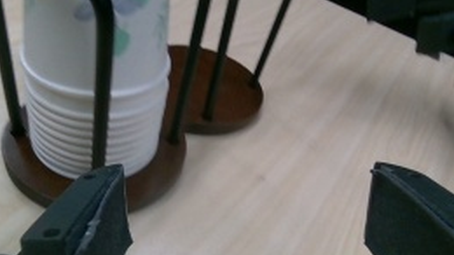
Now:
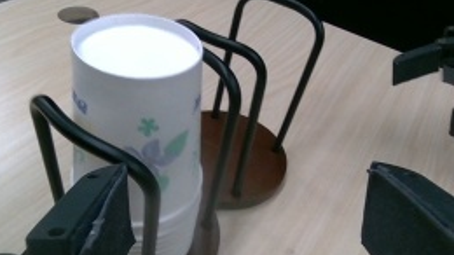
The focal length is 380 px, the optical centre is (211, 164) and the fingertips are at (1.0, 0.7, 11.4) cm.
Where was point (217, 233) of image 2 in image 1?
[183, 149]
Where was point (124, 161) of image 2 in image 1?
out of view
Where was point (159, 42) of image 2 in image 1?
out of view
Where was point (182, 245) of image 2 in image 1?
[141, 145]
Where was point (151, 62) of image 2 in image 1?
out of view
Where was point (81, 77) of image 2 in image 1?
out of view
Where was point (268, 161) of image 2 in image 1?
[243, 94]
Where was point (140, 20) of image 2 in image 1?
out of view
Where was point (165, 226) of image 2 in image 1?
[119, 105]
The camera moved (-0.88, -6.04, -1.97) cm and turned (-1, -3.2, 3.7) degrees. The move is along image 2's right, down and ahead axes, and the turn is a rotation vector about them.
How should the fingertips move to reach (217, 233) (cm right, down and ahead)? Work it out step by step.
Same point in image 1: (183, 149)
Lens distortion: small
Corrected for the turn = (183, 149) rotated by (1, 3.2, -3.7) degrees = (203, 144)
Disparity in y = 144 - 233 = -89 px
Pixels from centre = 144 - 164 = -20 px
Depth = (focal length * move down - pixels from centre * move ahead) / disparity = (380 * (-6.04) - (-20) * (-1.97)) / (-89) = (-2295.2 - 39.4) / (-89) = -2334.6 / (-89) = 26.2 cm
Right of the camera = (x - centre x) * depth / focal length = (217 - 211) * 26.2 / 380 = 0.4 cm
Down from the camera = (y - centre y) * depth / focal length = (233 - 164) * 26.2 / 380 = 4.8 cm
From the fingertips = (right, down, depth) - fingertips = (0.4, 4.8, 26.2) - (1.0, 0.7, 11.4) = (-0.6, 4.1, 14.8) cm
Would closing now pinch that exact spot? no
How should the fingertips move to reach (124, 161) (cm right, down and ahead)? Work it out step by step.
Same point in image 1: out of view, so can't triangulate
Depth ≈ 13.6 cm
Right of the camera = (x - centre x) * depth / focal length = (124 - 211) * 13.6 / 380 = -3.1 cm
Down from the camera = (y - centre y) * depth / focal length = (161 - 164) * 13.6 / 380 = -0.1 cm
From the fingertips = (right, down, depth) - fingertips = (-3.1, -0.1, 13.6) - (1.0, 0.7, 11.4) = (-4.1, -0.8, 2.2) cm
Would closing now pinch that exact spot? no
